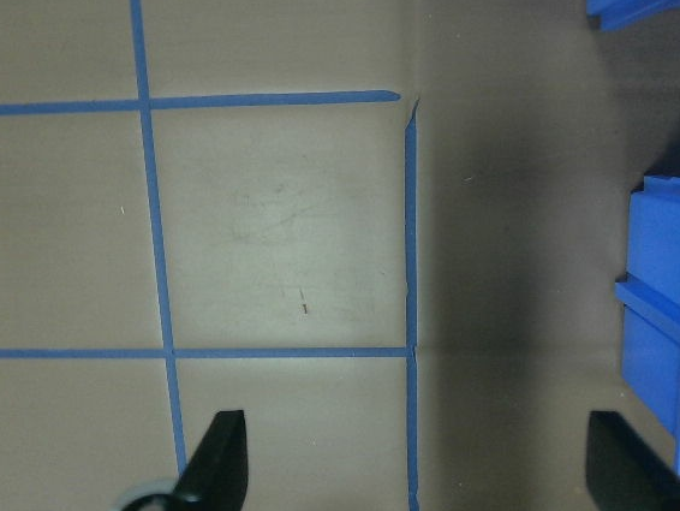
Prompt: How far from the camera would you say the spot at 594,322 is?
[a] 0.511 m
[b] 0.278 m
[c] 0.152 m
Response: a

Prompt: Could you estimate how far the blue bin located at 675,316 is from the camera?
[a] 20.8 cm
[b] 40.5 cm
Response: b

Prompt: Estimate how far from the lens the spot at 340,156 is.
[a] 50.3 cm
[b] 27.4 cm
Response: a

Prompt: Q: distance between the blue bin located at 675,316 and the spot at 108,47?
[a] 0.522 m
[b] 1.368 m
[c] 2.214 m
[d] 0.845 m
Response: a

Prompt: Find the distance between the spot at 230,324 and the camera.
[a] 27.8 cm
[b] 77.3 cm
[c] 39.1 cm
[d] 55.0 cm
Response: d

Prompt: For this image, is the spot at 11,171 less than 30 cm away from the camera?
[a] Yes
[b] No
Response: b

